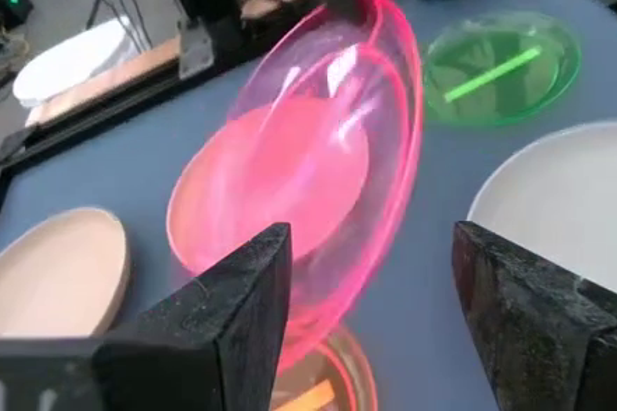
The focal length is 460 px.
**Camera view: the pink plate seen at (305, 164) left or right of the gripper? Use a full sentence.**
In this image, the pink plate seen at (305, 164) sits on the gripper's left.

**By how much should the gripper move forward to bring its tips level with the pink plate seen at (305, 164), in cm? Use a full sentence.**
Ignoring sideways offset, the pink plate seen at (305, 164) is ahead of the fingertips along the tool axis by 7.8 cm.

